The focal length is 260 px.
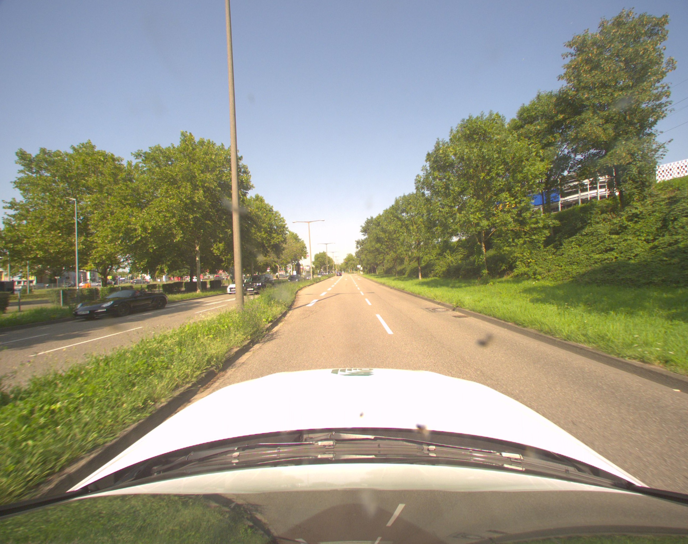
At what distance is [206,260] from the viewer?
4659 cm

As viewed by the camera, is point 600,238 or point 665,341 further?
point 600,238

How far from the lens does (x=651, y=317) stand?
5.55 meters

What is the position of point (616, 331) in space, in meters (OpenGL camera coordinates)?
(4.97, -1.12, -4.78)

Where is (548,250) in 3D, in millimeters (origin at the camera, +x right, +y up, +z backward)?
(13633, 1339, -17589)

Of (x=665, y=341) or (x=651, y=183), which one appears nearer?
(x=665, y=341)

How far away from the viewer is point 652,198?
14012 mm

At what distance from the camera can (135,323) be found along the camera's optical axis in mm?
9671

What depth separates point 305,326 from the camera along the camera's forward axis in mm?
7425

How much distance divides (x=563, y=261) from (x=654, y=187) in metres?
8.80

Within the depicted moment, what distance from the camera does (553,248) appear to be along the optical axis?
57.0ft

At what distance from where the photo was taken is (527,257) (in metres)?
17.4

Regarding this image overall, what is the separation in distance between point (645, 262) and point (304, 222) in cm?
3796

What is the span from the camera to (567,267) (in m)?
13.9

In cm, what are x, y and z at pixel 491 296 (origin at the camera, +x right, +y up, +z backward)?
(588, -104, -1063)

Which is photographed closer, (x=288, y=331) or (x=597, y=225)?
(x=288, y=331)

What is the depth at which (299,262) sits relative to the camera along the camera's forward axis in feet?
234

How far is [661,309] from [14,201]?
129 ft

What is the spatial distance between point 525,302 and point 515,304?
29.3 inches

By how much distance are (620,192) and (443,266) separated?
580 inches

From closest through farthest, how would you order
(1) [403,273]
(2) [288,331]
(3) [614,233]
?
(2) [288,331] < (3) [614,233] < (1) [403,273]

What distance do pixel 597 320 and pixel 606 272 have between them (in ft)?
25.1

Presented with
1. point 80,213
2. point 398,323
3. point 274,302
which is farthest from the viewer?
point 80,213
